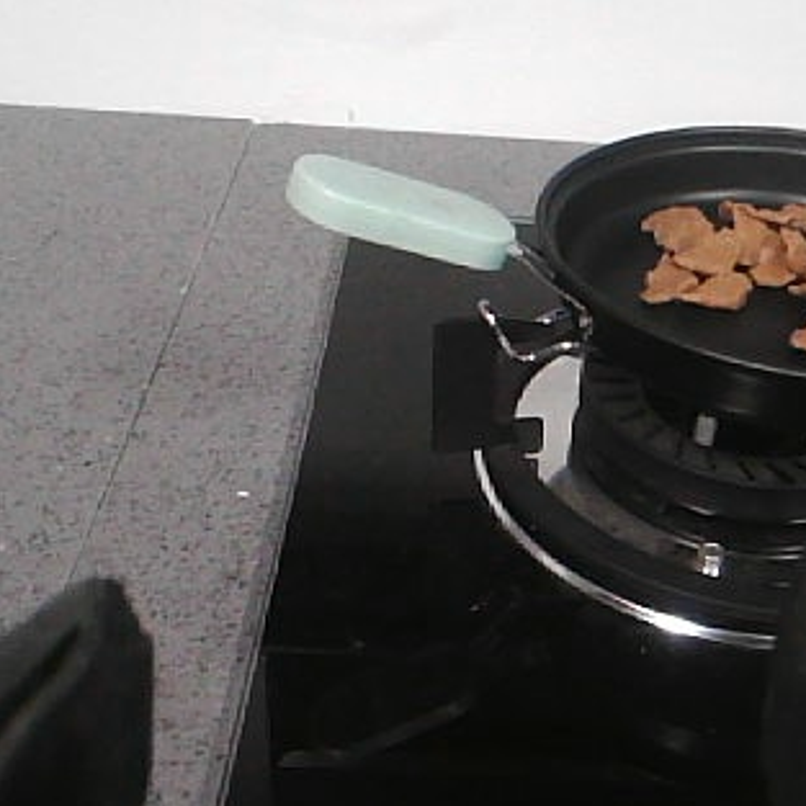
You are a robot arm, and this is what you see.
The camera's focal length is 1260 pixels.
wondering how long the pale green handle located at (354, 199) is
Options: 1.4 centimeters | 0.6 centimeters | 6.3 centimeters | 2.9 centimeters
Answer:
6.3 centimeters
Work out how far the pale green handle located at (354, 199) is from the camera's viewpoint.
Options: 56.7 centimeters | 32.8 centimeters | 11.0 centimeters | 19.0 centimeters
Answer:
32.8 centimeters
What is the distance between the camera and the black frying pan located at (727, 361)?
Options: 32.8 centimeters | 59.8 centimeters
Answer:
32.8 centimeters
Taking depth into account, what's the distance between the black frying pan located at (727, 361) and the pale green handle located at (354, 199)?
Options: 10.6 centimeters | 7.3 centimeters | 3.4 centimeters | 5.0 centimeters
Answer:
10.6 centimeters
